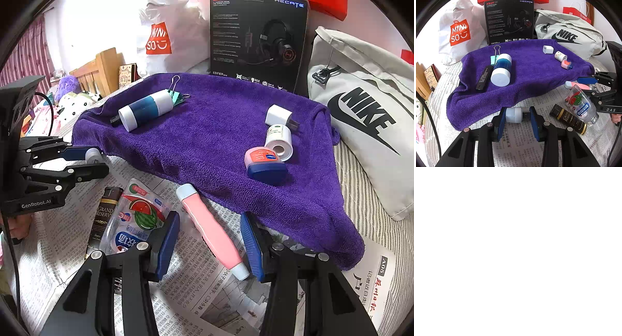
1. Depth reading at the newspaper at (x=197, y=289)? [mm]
That's 89 mm.
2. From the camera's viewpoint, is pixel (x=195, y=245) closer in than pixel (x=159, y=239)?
No.
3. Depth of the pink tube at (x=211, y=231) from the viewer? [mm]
106 mm, roughly.
